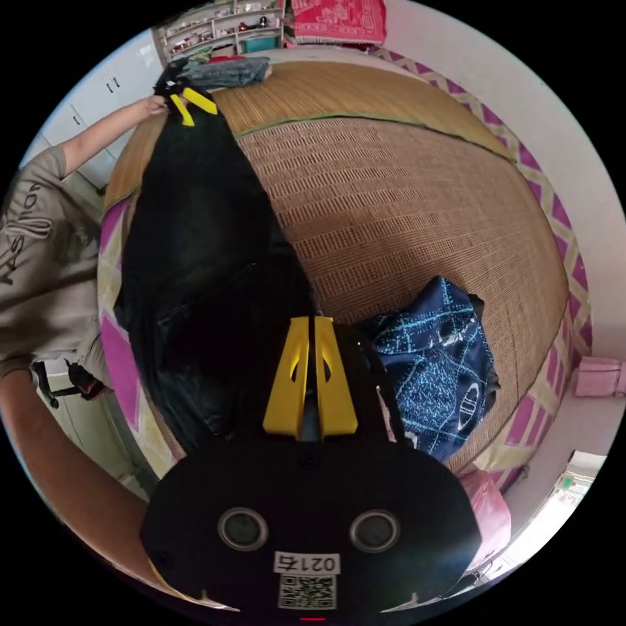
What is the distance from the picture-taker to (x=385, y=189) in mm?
358

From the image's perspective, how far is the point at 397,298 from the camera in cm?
33.1

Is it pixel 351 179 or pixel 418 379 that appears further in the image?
pixel 351 179

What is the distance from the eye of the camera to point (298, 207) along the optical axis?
0.332 metres

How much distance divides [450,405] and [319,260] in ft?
1.131

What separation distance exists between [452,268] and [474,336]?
0.546 ft

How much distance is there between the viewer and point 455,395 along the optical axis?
0.256 metres

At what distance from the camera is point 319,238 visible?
1.078 ft

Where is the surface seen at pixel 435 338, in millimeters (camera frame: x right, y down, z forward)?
(187, 26, 258)

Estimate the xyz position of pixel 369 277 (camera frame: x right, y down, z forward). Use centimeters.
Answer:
(9.9, -8.1, 33.1)

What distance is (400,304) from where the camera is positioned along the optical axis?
1.079 ft

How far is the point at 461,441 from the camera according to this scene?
250mm

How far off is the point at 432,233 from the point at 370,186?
7.02 inches

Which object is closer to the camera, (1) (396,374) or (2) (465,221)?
(1) (396,374)

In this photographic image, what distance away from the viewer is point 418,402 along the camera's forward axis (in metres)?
0.240

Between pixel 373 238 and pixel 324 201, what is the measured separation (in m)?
0.129

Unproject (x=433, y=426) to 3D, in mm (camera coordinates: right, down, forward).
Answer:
(196, 175, 243)

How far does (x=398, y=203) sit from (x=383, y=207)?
4.5 centimetres

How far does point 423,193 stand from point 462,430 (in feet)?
1.806

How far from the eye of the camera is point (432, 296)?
0.272 m
